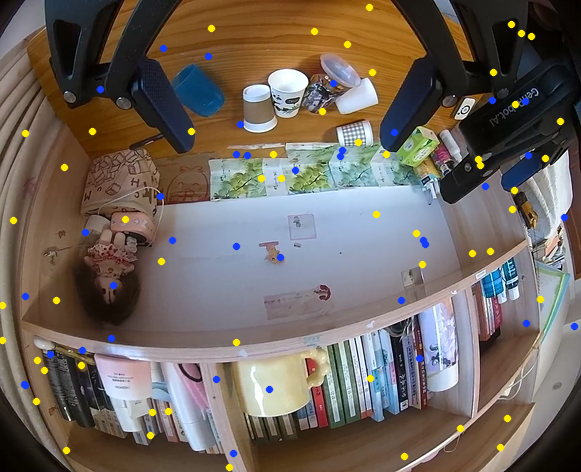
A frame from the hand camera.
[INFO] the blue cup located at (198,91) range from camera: 33.2 centimeters
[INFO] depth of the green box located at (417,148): 57.0 centimeters
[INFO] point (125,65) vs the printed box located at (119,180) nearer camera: point (125,65)
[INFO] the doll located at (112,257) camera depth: 37.9 centimeters
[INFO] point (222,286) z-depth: 50.4 centimeters
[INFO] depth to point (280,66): 36.5 centimeters
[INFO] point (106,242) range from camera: 38.7 centimeters
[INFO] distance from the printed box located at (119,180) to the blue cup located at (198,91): 29.2 centimeters
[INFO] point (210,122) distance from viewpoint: 46.4 centimeters
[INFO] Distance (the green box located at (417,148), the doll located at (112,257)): 85.3 centimeters
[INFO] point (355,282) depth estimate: 55.3 centimeters
